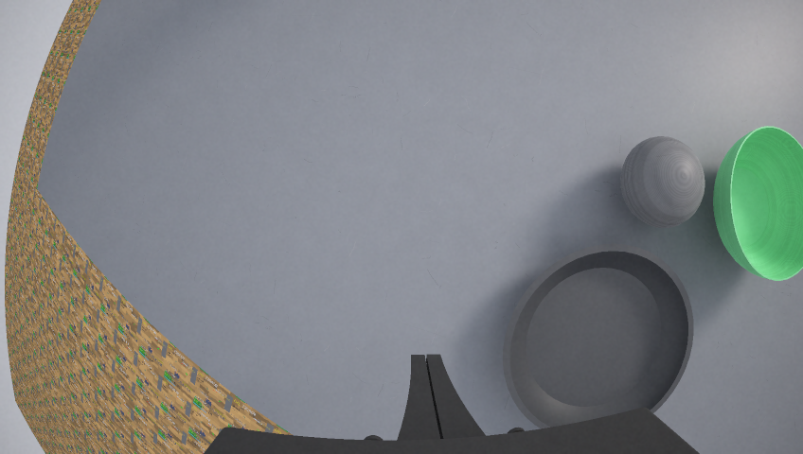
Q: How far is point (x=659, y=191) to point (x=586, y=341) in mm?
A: About 111 millimetres.
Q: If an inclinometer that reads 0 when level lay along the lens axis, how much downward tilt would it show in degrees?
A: About 76°.
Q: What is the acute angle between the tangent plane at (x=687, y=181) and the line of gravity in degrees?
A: About 82°.
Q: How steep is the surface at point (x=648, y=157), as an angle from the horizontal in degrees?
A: About 50°.
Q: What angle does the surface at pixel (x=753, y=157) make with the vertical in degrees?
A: About 39°.
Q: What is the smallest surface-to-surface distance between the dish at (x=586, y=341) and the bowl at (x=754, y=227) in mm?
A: About 40 millimetres.
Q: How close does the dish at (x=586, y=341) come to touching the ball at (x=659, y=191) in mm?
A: About 15 millimetres.
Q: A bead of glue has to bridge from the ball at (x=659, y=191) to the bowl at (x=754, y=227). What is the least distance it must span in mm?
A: About 13 millimetres.
